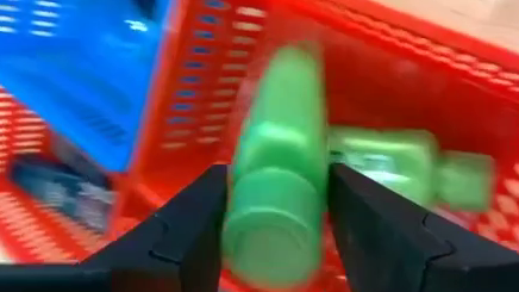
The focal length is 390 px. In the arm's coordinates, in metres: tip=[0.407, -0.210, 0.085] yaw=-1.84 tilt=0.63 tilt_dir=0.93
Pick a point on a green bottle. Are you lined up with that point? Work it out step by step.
Green bottle: at (277, 194)
Spot straight below the gripper: (354, 149)
Offset right in the picture ≈ 0.011 m (measured in the arm's xy plane; from this camera angle, the point appears left of the landing spot)
Offset up in the picture ≈ 0.006 m (measured in the arm's xy plane; from this camera angle, the point appears below the landing spot)
Picture right, in the arm's axes = (cos(yaw), sin(yaw)) = (cos(-1.84), sin(-1.84)) = (-0.266, -0.964)
Picture up, in the arm's axes = (-sin(yaw), cos(yaw)) = (0.964, -0.266)
Move = offset right * picture right + offset up * picture up = 0.011 * (-0.266, -0.964) + 0.006 * (0.964, -0.266) = (0.003, -0.012) m
Goal = tip + move = (0.407, -0.210) + (0.003, -0.012) = (0.410, -0.222) m
Distance to move = sqrt(0.003^2 + (-0.012)^2) = 0.012 m
Lined up (within 0.02 m)? 0.012 < 0.02, so yes
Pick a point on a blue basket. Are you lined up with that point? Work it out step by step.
Blue basket: at (63, 43)
Spot straight below the gripper: (354, 149)
Offset right in the picture ≈ -0.208 m
Offset up in the picture ≈ 0.047 m
Picture right, in the arm's axes = (cos(yaw), sin(yaw)) = (cos(-1.84), sin(-1.84)) = (-0.266, -0.964)
Picture up, in the arm's axes = (-sin(yaw), cos(yaw)) = (0.964, -0.266)
Move = offset right * picture right + offset up * picture up = -0.208 * (-0.266, -0.964) + 0.047 * (0.964, -0.266) = (0.101, 0.188) m
Goal = tip + move = (0.407, -0.210) + (0.101, 0.188) = (0.508, -0.022) m
Distance to move = sqrt(0.101^2 + 0.188^2) = 0.213 m
Lined up (within 0.02 m)? 0.213 >= 0.02, so no
